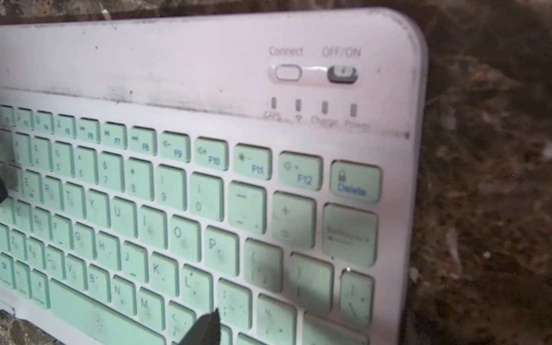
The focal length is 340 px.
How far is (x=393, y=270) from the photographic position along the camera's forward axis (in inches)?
3.47

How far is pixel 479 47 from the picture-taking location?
73 mm

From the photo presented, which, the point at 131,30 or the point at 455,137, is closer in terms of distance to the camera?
the point at 455,137

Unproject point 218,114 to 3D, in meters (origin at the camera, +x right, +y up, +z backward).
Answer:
(-0.017, 0.017, -0.106)

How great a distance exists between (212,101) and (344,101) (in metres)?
0.04

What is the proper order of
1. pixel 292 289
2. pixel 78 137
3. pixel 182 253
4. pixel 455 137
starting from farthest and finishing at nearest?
pixel 78 137 → pixel 182 253 → pixel 292 289 → pixel 455 137

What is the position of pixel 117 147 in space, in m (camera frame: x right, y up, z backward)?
(-0.059, 0.009, -0.134)

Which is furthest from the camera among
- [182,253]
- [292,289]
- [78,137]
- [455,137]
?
[78,137]

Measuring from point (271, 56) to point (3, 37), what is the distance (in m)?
0.14

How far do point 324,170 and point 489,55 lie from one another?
0.156ft

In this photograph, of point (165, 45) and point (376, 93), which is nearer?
point (376, 93)

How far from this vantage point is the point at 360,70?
0.266 feet

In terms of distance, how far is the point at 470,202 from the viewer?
81 mm

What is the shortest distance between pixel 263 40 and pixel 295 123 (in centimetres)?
2.4

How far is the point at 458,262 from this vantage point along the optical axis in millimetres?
86

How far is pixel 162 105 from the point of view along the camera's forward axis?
11.8 cm

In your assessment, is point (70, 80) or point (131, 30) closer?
point (131, 30)

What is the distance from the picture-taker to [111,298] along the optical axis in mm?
153

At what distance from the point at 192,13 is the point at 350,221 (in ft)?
0.27

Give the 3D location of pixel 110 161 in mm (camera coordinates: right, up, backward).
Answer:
(-63, 5, -137)

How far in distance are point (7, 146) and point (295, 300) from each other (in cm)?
16.2

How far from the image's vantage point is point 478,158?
0.08 meters

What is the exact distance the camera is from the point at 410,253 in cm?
8.8
